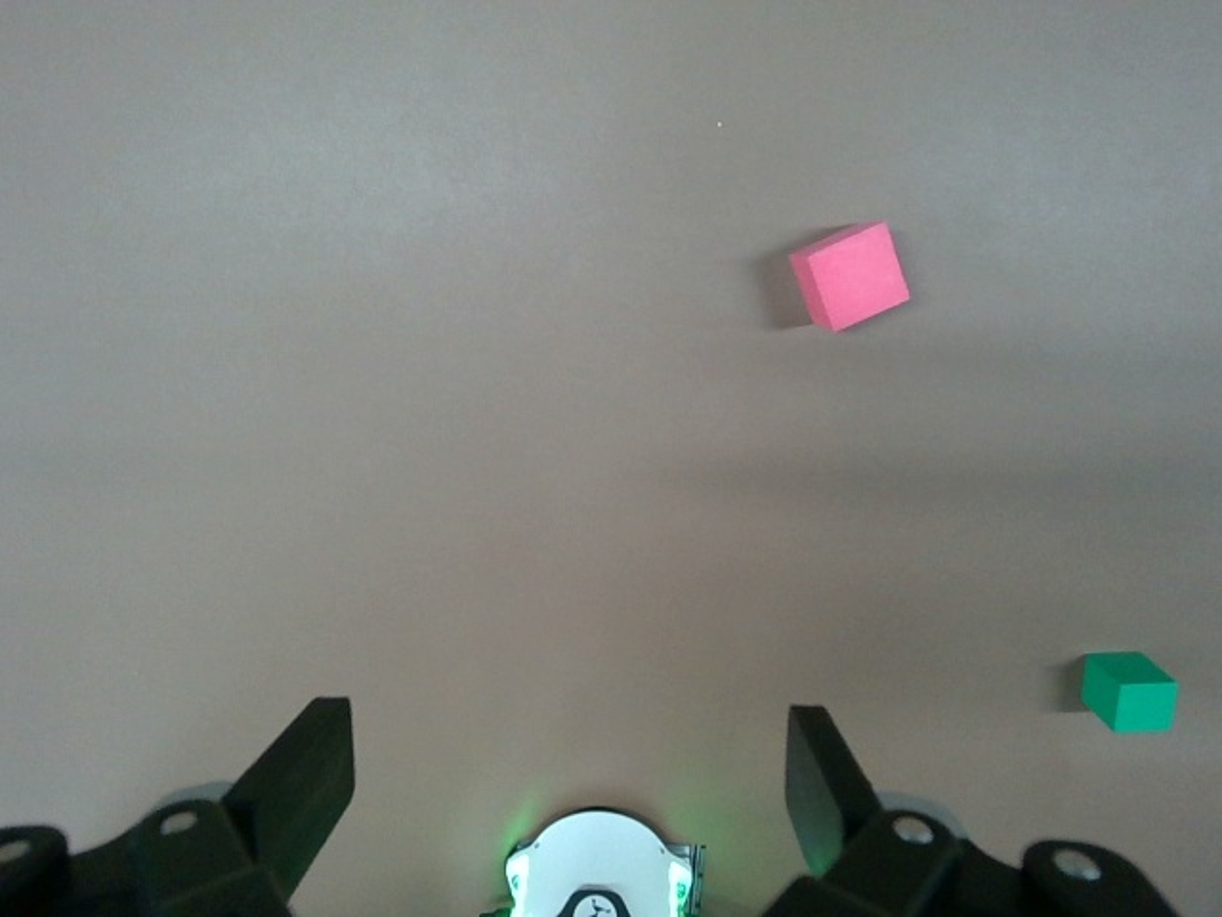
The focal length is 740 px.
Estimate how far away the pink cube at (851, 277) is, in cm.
52.6
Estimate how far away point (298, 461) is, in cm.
63.7
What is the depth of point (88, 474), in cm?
64.4
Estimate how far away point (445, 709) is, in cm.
70.6
